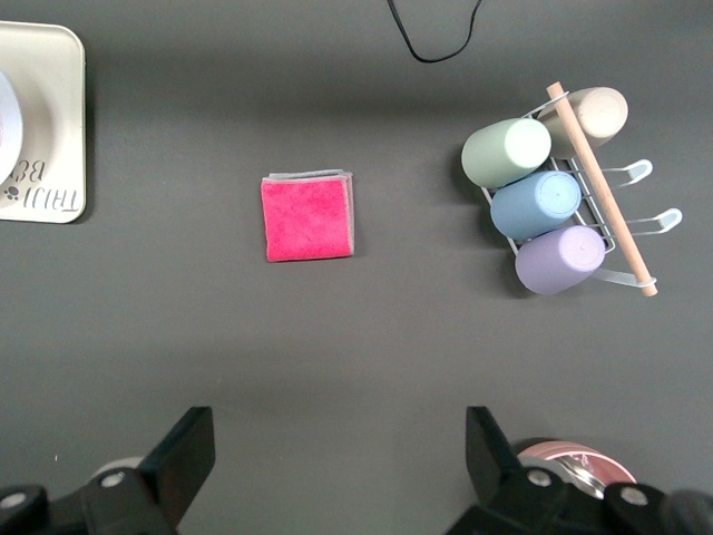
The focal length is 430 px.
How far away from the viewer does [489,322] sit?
63.1cm

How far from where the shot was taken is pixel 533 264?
1.719ft

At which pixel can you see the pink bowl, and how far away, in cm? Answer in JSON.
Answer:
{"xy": [575, 453], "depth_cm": 57.6}

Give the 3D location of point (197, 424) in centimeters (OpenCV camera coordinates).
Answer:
(-5.2, 5.0, 13.7)

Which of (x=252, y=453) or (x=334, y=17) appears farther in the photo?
(x=252, y=453)

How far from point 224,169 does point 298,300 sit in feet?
0.697

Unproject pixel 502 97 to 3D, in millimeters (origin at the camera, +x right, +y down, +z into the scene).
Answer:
(200, -240, 600)

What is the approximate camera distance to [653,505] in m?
0.091

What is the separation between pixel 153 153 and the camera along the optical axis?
60.6cm

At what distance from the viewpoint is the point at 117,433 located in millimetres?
644

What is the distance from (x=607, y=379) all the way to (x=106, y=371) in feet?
2.453

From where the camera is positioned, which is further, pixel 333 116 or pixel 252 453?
pixel 252 453

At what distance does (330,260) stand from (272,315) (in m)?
0.118

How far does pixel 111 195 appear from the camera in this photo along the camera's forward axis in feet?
2.005

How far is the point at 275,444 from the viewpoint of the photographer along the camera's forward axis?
647mm

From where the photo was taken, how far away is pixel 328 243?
0.603m

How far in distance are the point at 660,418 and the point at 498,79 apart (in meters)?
0.558
